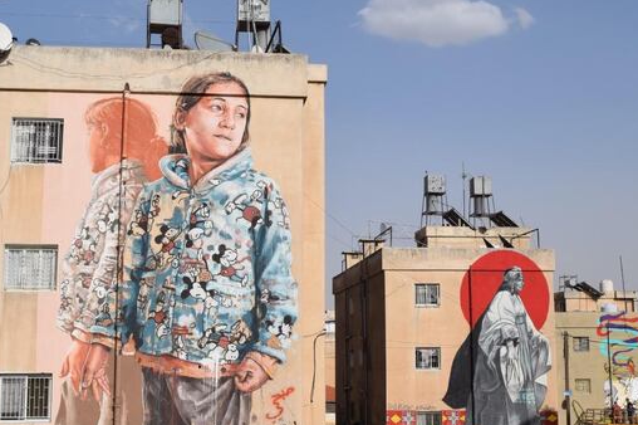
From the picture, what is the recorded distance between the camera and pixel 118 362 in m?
23.5

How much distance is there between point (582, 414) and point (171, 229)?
4494 cm

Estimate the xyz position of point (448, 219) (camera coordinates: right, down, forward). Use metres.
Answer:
(7.25, 0.39, 55.69)

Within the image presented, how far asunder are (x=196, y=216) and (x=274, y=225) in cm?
191

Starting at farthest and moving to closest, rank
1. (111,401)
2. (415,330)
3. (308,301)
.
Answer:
(415,330), (308,301), (111,401)

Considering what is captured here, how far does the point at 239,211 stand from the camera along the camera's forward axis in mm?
24519

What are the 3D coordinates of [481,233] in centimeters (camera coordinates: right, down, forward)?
(876, 112, 5371)

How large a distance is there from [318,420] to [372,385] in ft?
62.6

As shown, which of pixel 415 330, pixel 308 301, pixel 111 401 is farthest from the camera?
pixel 415 330

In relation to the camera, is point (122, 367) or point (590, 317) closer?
point (122, 367)

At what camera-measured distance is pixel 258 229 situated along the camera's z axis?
80.5 feet

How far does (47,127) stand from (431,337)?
1010 inches

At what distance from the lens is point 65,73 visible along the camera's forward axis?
2435 cm

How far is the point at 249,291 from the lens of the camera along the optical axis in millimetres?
24221

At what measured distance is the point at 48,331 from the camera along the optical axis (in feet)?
77.0

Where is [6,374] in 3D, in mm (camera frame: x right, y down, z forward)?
(-7126, 3685, 23233)

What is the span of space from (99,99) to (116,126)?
29.6 inches

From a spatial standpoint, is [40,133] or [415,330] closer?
[40,133]

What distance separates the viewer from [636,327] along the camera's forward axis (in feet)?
210

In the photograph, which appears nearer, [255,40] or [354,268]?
[255,40]

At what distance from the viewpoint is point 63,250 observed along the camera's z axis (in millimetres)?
23827

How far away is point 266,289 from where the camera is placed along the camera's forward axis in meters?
24.3

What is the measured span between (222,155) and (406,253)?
23.0 meters
